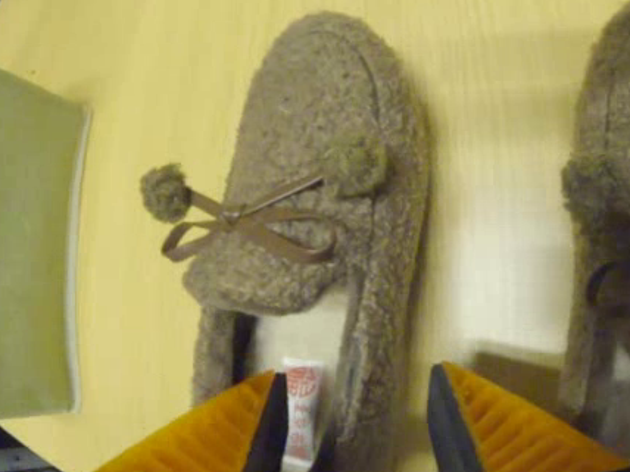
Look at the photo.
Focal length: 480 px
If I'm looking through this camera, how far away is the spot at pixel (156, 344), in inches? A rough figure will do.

I'd say 11 inches.

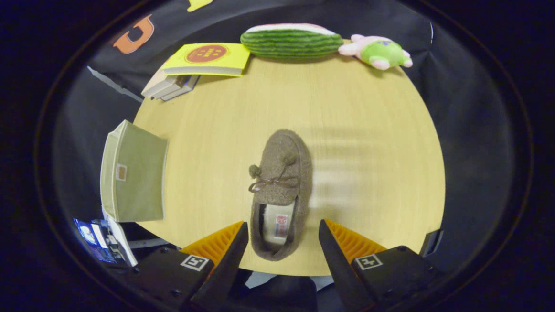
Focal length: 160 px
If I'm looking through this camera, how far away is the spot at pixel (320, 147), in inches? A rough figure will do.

I'd say 11 inches.

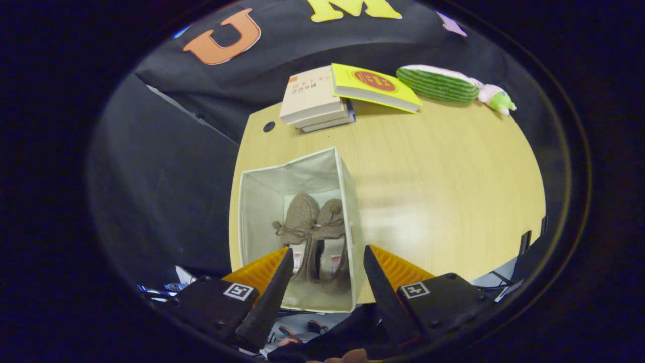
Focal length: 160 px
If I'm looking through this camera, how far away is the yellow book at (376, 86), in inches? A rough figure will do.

I'd say 14 inches.

